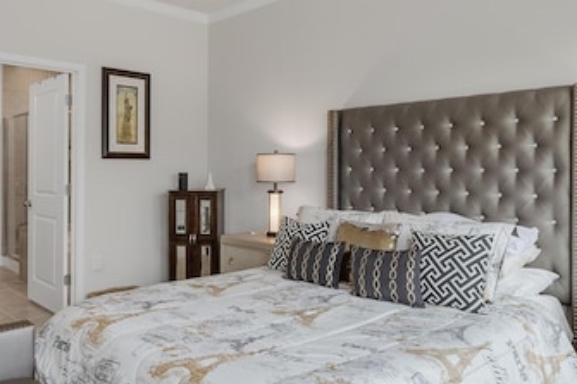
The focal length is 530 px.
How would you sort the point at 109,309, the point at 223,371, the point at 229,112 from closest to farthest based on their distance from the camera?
1. the point at 223,371
2. the point at 109,309
3. the point at 229,112

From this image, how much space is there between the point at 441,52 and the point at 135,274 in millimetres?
3113

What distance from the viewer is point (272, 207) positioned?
4.28m

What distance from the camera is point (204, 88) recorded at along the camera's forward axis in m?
5.12

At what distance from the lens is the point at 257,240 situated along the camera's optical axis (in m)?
3.93

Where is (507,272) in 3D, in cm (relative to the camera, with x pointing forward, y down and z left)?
(273, 39, -106)

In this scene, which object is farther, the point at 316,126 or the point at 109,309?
the point at 316,126

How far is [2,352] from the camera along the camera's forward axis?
2077 millimetres

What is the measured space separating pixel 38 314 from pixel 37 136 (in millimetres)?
1620

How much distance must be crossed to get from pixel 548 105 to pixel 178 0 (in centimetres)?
317

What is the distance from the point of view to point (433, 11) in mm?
3470

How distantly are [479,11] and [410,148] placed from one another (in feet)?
3.01

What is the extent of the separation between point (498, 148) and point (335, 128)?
120 cm

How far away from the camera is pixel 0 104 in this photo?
664 cm

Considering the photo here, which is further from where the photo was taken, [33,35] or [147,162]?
[147,162]

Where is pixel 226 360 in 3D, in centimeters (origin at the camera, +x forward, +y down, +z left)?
(173, 55, 21)

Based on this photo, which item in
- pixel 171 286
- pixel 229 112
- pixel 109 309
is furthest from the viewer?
pixel 229 112

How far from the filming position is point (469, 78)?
10.9 feet

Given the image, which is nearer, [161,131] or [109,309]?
[109,309]

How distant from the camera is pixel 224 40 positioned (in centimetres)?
494

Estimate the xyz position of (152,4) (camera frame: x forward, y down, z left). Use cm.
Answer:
(463, -170, 123)

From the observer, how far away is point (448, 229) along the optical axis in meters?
2.95

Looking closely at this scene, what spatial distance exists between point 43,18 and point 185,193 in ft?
5.96
